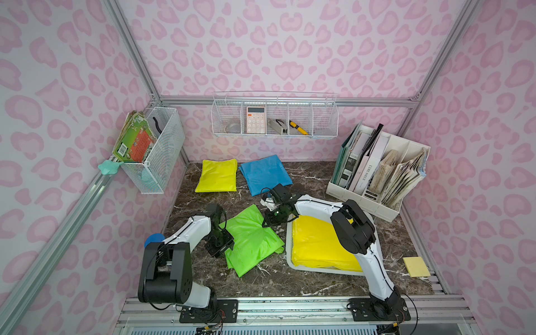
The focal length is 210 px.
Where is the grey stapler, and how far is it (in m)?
(280, 127), 0.908 m
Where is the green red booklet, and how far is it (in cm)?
(137, 137), 74.8 cm
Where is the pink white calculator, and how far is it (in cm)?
(255, 114), 96.6 cm
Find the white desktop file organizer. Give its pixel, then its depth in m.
(374, 169), 0.907 m
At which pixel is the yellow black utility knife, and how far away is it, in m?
(292, 124), 1.014 m
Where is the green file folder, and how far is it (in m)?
(345, 149), 0.858 m
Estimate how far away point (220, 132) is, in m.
1.002
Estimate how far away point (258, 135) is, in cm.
97.0
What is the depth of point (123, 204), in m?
0.781
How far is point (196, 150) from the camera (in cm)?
121.5
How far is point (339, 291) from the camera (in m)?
0.792
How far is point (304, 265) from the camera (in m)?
0.747
